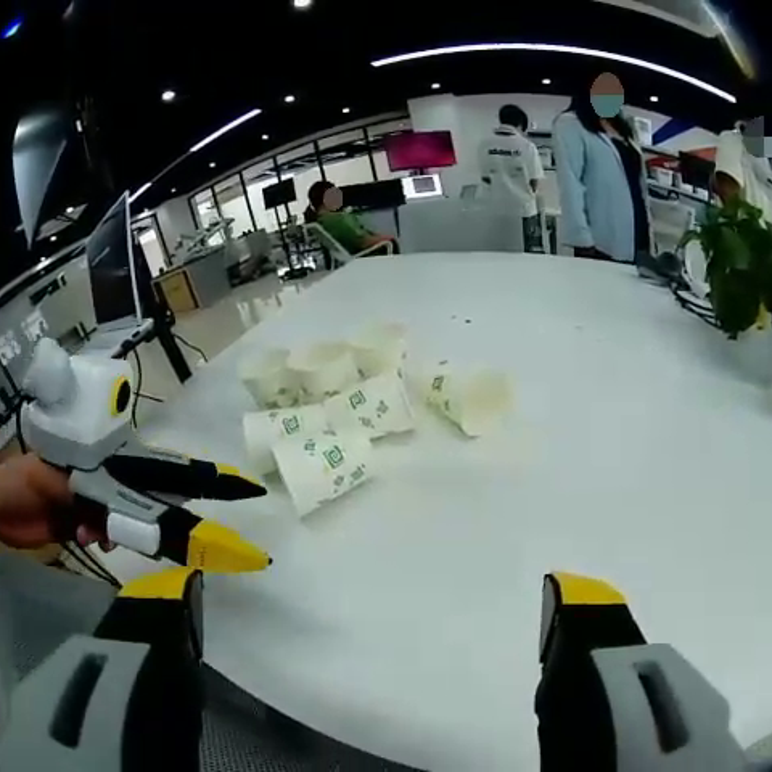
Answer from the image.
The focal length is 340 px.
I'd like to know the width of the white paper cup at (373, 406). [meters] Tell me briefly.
0.06m wide.

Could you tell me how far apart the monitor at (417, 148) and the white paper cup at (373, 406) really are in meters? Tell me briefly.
~2.95m

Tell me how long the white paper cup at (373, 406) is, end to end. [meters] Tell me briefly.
0.08m or so.

